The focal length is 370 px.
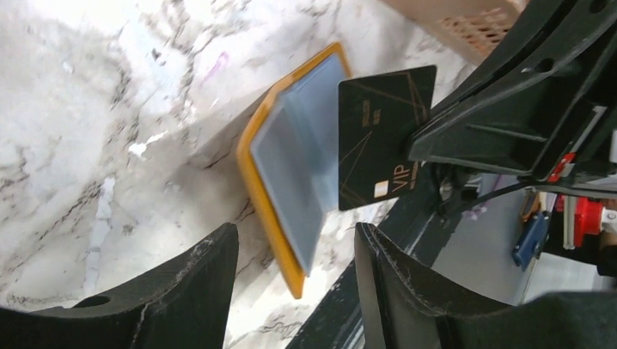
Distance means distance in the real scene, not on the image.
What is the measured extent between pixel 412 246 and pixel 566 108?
23.3cm

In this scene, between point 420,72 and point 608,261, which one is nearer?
point 420,72

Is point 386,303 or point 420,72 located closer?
point 386,303

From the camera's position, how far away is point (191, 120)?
0.197m

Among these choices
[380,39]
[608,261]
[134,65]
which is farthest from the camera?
[608,261]

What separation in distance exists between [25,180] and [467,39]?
405 millimetres

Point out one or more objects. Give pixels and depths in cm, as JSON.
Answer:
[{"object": "holder", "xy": [284, 171], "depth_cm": 21.2}, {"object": "black card", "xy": [382, 137], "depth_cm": 20.1}]

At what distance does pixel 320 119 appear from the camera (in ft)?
0.830

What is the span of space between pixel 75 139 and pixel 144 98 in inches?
1.42

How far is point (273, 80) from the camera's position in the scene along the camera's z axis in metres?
0.236

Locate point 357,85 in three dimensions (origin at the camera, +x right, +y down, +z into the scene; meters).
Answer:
(0.023, -0.042, 0.178)

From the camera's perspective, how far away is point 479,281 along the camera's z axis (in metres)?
0.584

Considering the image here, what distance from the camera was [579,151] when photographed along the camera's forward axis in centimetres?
20.4

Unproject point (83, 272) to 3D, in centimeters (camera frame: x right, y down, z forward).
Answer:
(-10.0, 4.4, 16.4)

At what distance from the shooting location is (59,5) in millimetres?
151

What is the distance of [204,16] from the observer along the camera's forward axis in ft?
0.649

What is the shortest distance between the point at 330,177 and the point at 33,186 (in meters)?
0.173

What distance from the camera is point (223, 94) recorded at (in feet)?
0.690
